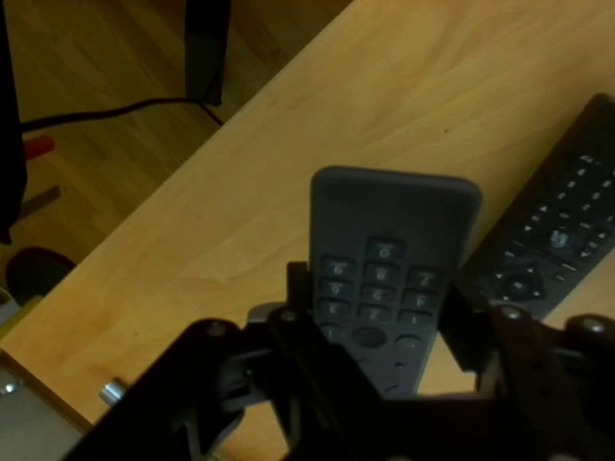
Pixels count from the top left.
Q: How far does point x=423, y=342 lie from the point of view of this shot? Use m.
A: About 0.165m.
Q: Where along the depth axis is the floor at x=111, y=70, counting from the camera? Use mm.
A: Roughly 1225mm from the viewpoint.
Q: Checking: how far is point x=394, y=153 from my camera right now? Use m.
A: 0.290m or so.
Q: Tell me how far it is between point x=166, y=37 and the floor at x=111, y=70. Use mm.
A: Roughly 200mm in a straight line.
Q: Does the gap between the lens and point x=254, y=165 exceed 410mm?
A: no
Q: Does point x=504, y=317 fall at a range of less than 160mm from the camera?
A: yes
